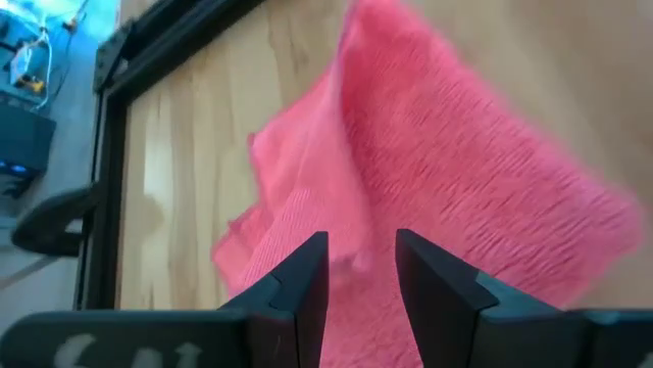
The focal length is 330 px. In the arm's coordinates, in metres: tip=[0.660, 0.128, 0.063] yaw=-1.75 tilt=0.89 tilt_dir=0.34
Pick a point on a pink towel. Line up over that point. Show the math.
Pink towel: at (400, 149)
Spot straight below the gripper: (411, 265)
Offset right in the image ~ 0.004 m
Offset up in the image ~ 0.053 m
Image right, in the arm's axes = (cos(yaw), sin(yaw)) = (cos(-1.75), sin(-1.75)) = (-0.178, -0.984)
Image up, in the arm's axes = (-sin(yaw), cos(yaw)) = (0.984, -0.178)
Move = offset right * image right + offset up * image up = 0.004 * (-0.178, -0.984) + 0.053 * (0.984, -0.178) = (0.051, -0.013) m
Target = tip + move = (0.660, 0.128) + (0.051, -0.013) = (0.711, 0.115) m
Length of the move = sqrt(0.051**2 + (-0.013)**2) = 0.053 m
Already lined up (within 0.02 m)? 0.053 >= 0.02, so no
